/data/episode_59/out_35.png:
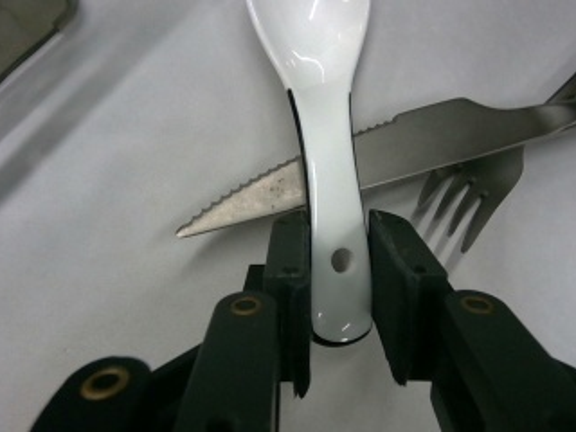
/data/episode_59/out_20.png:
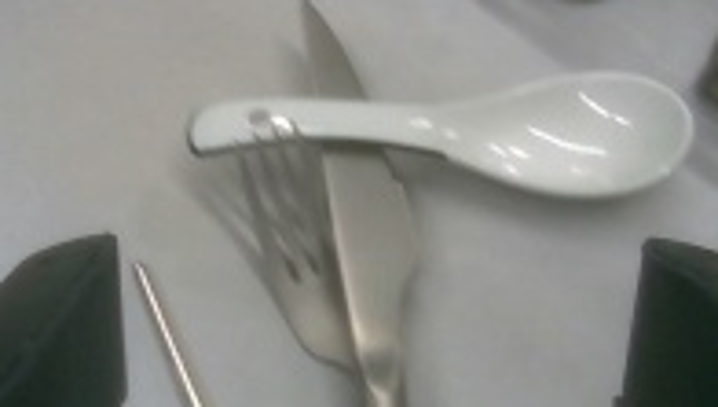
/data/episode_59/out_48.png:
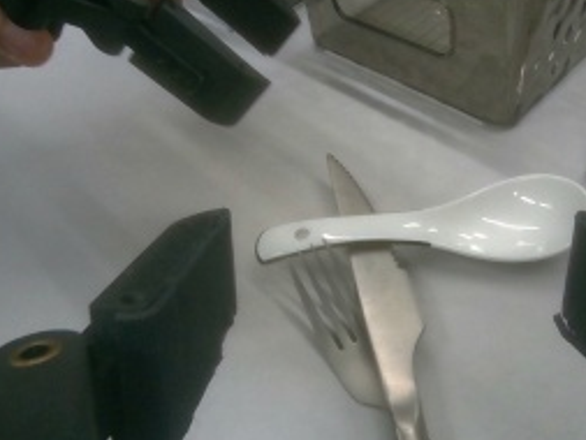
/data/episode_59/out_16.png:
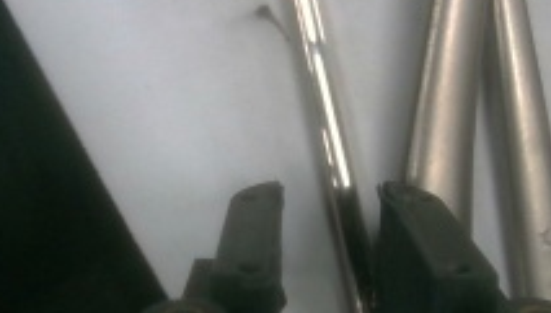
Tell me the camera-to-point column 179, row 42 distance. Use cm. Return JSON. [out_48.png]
{"value_cm": 16.0}
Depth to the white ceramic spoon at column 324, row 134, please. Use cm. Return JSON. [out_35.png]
{"value_cm": 9.3}
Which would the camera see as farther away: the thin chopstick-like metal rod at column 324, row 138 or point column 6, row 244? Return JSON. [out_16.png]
{"value": "point column 6, row 244"}
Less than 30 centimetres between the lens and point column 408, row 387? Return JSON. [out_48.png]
{"value": true}
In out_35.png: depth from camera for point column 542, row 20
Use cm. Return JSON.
{"value_cm": 14.9}
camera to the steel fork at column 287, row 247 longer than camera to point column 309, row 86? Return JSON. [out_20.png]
{"value": false}
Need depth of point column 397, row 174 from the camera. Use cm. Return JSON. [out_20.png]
{"value_cm": 21.6}
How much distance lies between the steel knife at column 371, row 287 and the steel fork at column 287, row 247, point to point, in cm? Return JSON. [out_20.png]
{"value_cm": 3.0}
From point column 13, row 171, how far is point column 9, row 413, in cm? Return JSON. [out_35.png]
{"value_cm": 6.3}
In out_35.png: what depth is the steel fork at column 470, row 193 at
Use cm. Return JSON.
{"value_cm": 12.4}
